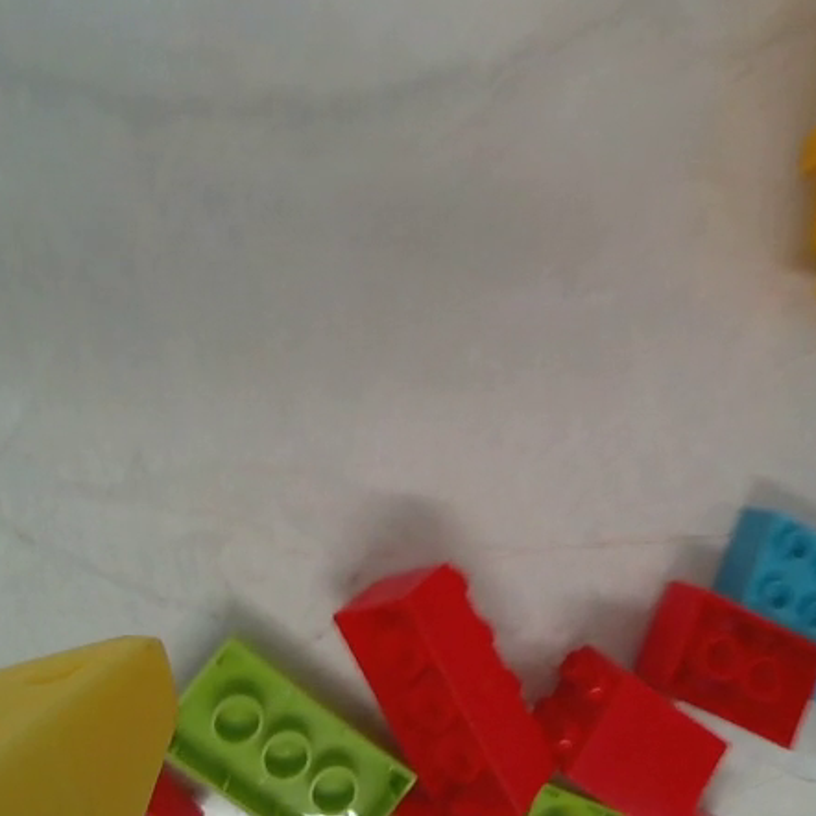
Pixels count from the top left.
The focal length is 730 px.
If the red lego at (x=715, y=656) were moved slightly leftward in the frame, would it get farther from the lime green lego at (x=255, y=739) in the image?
no

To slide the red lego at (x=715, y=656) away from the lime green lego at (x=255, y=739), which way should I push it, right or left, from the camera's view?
right

